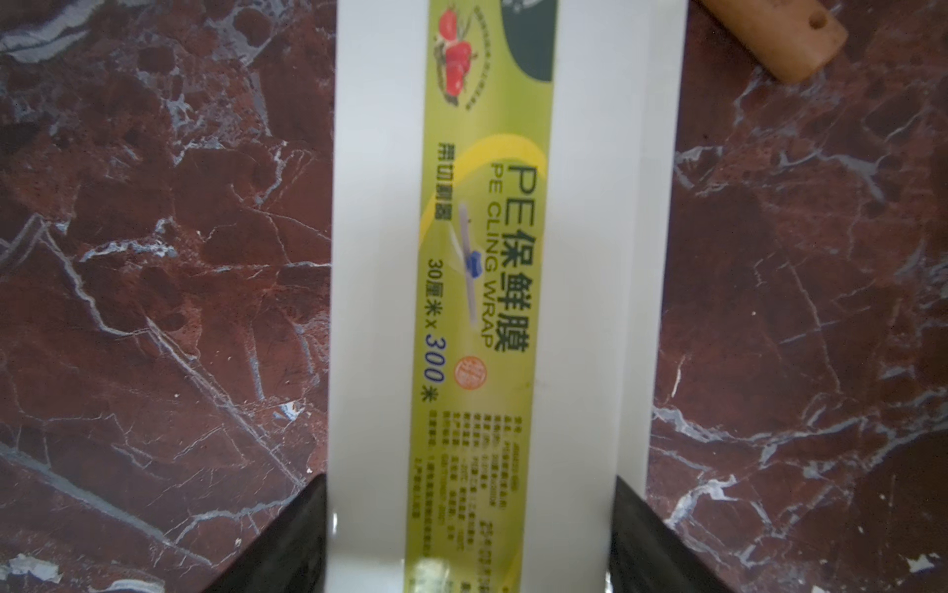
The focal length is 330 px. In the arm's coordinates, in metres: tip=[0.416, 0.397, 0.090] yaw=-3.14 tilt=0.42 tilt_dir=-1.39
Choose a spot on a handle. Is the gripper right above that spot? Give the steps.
Handle: pixel (788, 31)
Spot straight below the gripper: (465, 488)
Offset right in the picture ≈ 0.128 m
Offset up in the picture ≈ 0.152 m
Picture right, in the arm's axes = (cos(yaw), sin(yaw)) = (cos(-3.14), sin(-3.14)) = (-1.000, -0.002)
Picture up, in the arm's axes = (-sin(yaw), cos(yaw)) = (0.002, -1.000)
Move = offset right * picture right + offset up * picture up = 0.128 * (-1.000, -0.002) + 0.152 * (0.002, -1.000) = (-0.128, -0.152) m
Target = tip + move = (0.416, 0.397) + (-0.128, -0.152) = (0.288, 0.245) m
Distance to move = sqrt((-0.128)^2 + (-0.152)^2) = 0.199 m
Lined up (within 0.02 m)? 0.199 >= 0.02, so no
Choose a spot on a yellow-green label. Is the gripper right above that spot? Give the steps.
Yellow-green label: pixel (489, 91)
Spot straight below the gripper: (465, 488)
Offset right in the picture ≈ 0.006 m
Offset up in the picture ≈ 0.094 m
Picture right, in the arm's axes = (cos(yaw), sin(yaw)) = (cos(-3.14), sin(-3.14)) = (-1.000, -0.002)
Picture up, in the arm's axes = (-sin(yaw), cos(yaw)) = (0.002, -1.000)
Move = offset right * picture right + offset up * picture up = 0.006 * (-1.000, -0.002) + 0.094 * (0.002, -1.000) = (-0.006, -0.094) m
Target = tip + move = (0.416, 0.397) + (-0.006, -0.094) = (0.410, 0.303) m
Distance to move = sqrt((-0.006)^2 + (-0.094)^2) = 0.094 m
Lined up (within 0.02 m)? 0.094 >= 0.02, so no
